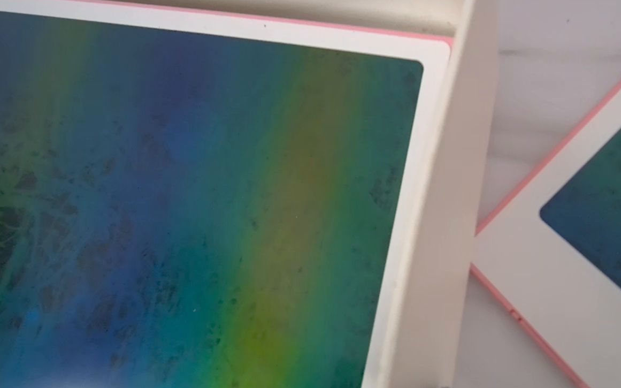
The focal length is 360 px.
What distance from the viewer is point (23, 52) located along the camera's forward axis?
0.601 feet

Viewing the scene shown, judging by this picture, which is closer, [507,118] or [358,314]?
[358,314]

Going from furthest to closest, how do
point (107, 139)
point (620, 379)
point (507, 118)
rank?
1. point (107, 139)
2. point (507, 118)
3. point (620, 379)

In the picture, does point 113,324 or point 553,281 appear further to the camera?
point 113,324

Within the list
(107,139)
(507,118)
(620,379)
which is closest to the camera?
(620,379)

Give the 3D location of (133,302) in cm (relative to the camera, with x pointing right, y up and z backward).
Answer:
(-6.1, -3.6, -13.6)

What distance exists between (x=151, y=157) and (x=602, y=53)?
0.574ft

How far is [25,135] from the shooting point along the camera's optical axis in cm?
17.1

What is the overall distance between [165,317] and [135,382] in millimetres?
22

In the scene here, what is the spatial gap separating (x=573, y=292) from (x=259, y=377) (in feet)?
0.342

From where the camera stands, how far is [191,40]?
6.16 inches

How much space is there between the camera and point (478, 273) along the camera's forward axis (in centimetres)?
12.0

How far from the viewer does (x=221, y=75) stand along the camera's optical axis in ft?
0.487

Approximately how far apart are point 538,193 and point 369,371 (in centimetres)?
8.3

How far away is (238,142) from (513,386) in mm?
124

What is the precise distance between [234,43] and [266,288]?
89 millimetres

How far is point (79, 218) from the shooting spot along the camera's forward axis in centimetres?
15.2

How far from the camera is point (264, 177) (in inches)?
5.24

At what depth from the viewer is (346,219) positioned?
0.120 meters

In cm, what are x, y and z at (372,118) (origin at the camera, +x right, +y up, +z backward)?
(2.2, 2.5, -12.6)

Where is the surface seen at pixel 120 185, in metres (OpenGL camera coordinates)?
(-0.070, 0.002, -0.150)

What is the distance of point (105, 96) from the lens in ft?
0.534

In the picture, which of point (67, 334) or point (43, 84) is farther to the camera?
point (43, 84)
